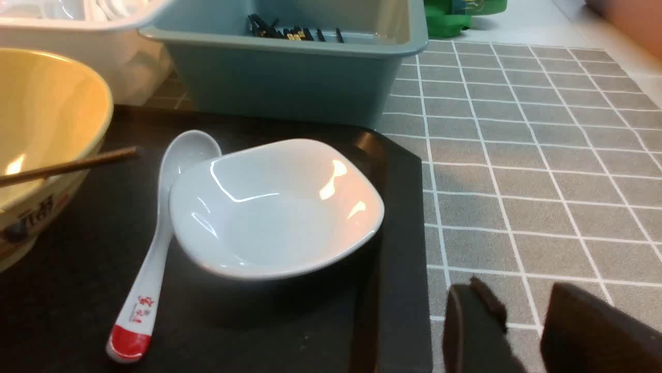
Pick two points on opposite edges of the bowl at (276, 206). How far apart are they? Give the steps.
True size ≈ 12.6 cm
Edge pixels: (175, 236), (373, 187)
Size in pixels = √((373 - 175)² + (236 - 187)²) = 204 px
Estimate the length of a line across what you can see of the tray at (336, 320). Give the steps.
True size ≈ 24.9 cm
Edge pixels: (39, 238), (423, 240)
Size in pixels = √((423 - 39)² + (240 - 238)²) = 384 px
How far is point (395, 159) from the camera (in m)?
0.342
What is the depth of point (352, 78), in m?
0.375
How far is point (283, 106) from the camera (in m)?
0.408
